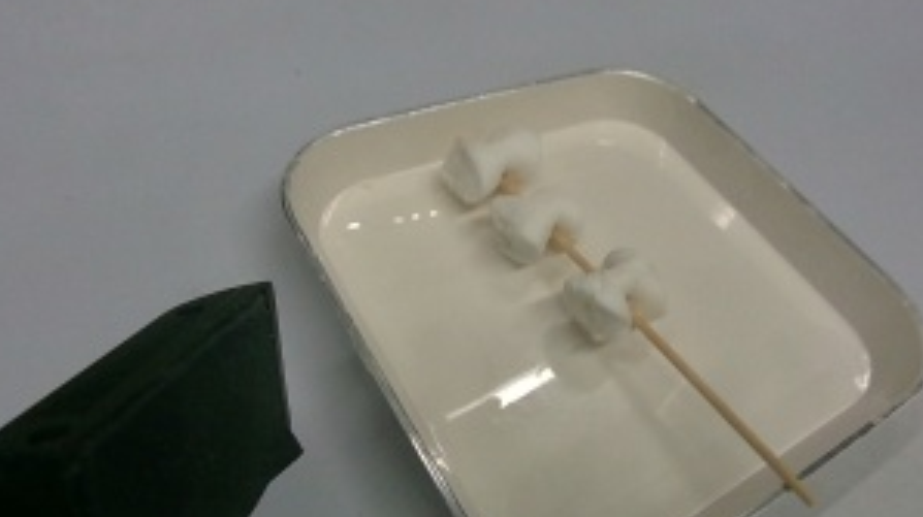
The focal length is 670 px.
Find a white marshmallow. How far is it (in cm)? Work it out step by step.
Pixel: (509, 153)
Endpoints: (446, 181), (535, 137)
Size in pixels = √((535 − 446)² + (181 − 137)²) = 99 px
Actual size ≈ 3.2 cm
Depth = focal length × actual size ÷ size in pixels = 670 × 3.2 ÷ 99 = 21.7 cm
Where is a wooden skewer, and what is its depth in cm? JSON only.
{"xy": [559, 243], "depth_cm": 20.5}
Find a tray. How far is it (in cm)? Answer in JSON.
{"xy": [596, 475], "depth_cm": 16.4}
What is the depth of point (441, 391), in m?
0.17
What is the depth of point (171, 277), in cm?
17.7
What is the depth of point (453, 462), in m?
0.16
